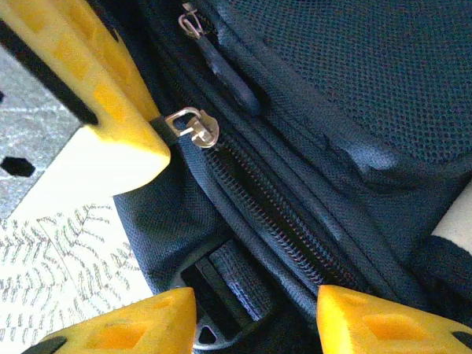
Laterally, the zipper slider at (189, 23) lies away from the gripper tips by 0.02 m left.
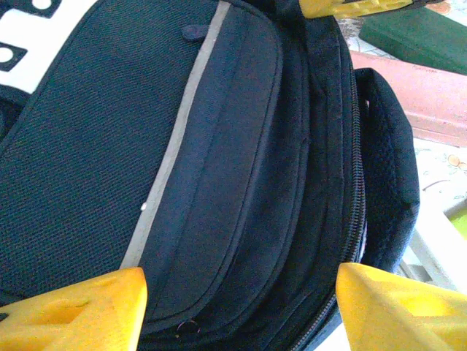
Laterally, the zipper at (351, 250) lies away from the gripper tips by 0.05 m right.
